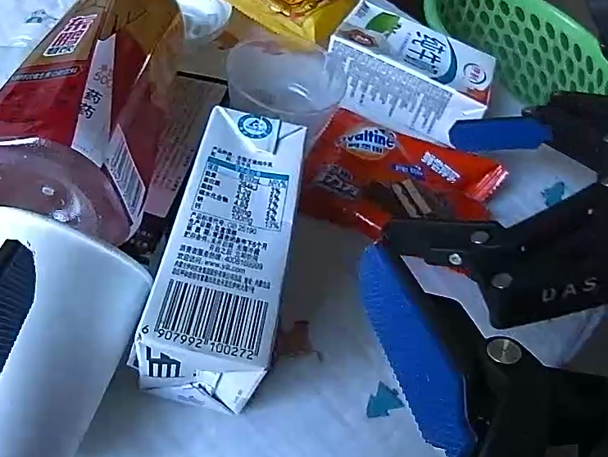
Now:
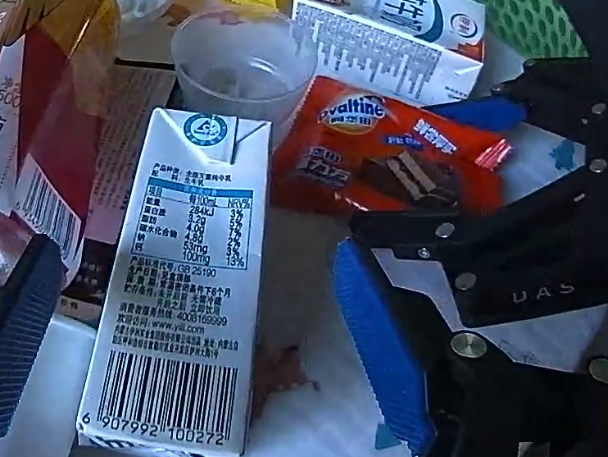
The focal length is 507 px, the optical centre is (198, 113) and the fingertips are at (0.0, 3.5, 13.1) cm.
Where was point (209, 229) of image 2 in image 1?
[253, 199]
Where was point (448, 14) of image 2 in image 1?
[462, 62]
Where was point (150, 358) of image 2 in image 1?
[201, 287]
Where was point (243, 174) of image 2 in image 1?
[282, 163]
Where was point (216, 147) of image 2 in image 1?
[263, 140]
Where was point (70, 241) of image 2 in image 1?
[136, 203]
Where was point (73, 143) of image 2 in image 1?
[146, 127]
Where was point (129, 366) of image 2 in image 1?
[183, 291]
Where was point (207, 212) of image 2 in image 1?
[252, 187]
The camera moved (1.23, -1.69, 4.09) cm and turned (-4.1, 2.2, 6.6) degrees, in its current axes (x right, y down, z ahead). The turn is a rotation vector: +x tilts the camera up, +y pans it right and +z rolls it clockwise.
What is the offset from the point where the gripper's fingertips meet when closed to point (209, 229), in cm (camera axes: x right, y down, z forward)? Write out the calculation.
Match in image 1: (253, 199)
Lens distortion: small
Corrected for the turn = (253, 199) rotated by (4.1, -2.2, -6.6) degrees = (240, 156)
Disparity in y = 156 − 229 = -73 px
Pixels from centre = 156 − 113 = 43 px
Depth = (focal length × move down − pixels from centre × move ahead) ÷ disparity = (507 × (-1.69) − 43 × 4.09) ÷ (-73) = (-856.83 − 175.87) ÷ (-73) = -1032.7 ÷ (-73) = 14.1 cm
Right of the camera = (x − centre x) × depth ÷ focal length = (209 − 198) × 14.1 ÷ 507 = 0.3 cm
Down from the camera = (y − centre y) × depth ÷ focal length = (229 − 113) × 14.1 ÷ 507 = 3.2 cm
Offset = (right, down, depth) − fingertips = (0.3, 3.2, 14.1) − (0.0, 3.5, 13.1) = (0.3, -0.3, 1.0) cm
Would closing now pinch that exact spot? maybe
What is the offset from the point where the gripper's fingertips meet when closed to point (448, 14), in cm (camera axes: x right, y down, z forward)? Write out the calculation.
Match in image 1: (462, 62)
Lens distortion: too large to triangulate
Depth ≈ 26.1 cm
Right of the camera ≈ 14.3 cm
Down from the camera ≈ -5.7 cm
Offset = (right, down, depth) − fingertips = (14.3, -5.7, 26.1) − (0.0, 3.5, 13.1) = (14.3, -9.2, 13.0) cm
Would closing now pinch that exact spot? no
